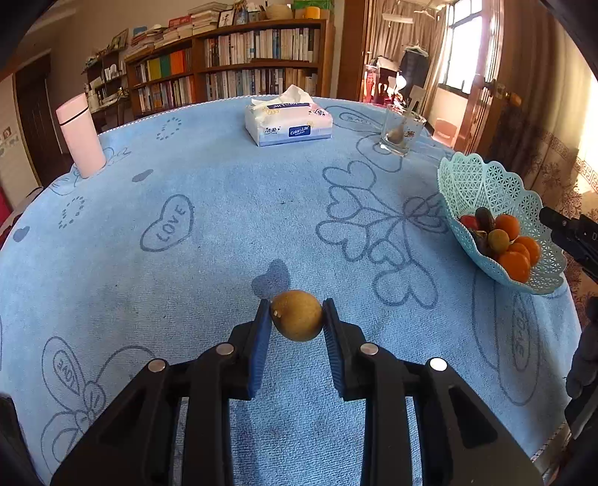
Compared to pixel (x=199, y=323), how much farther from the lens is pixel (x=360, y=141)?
20.3cm.
